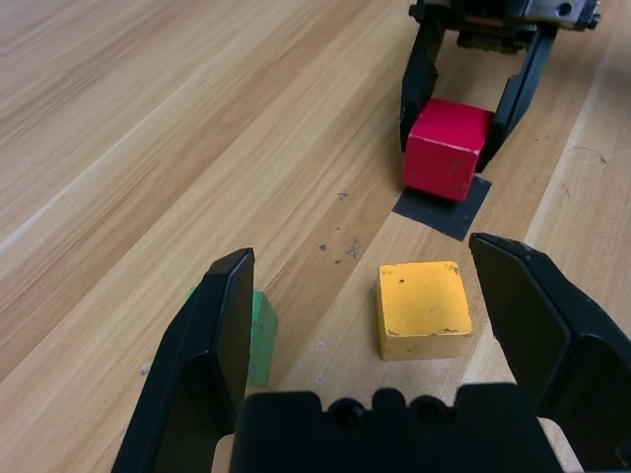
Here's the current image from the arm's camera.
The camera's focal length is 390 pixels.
depth of the yellow block at (425, 308) (cm) = 18.7
less depth (point (413, 274) vs point (98, 88)) = point (413, 274)
far object point (144, 228) vs point (214, 425) = point (144, 228)
farther of point (147, 418) and point (369, 115) = point (369, 115)
point (599, 75) distance to camera (cm) = 30.6
3D distance between point (144, 228) and point (413, 274) (cm) = 18.2
point (369, 115) distance from the yellow block at (425, 308) (cm) = 17.8
